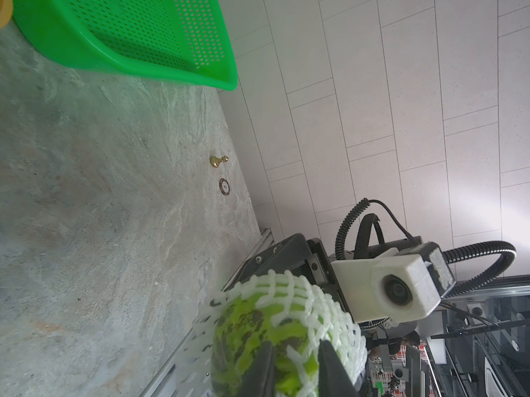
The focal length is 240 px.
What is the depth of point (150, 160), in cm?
37.7
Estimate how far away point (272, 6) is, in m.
0.57
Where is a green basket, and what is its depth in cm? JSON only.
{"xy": [156, 34], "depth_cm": 42.9}
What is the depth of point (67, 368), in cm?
23.7
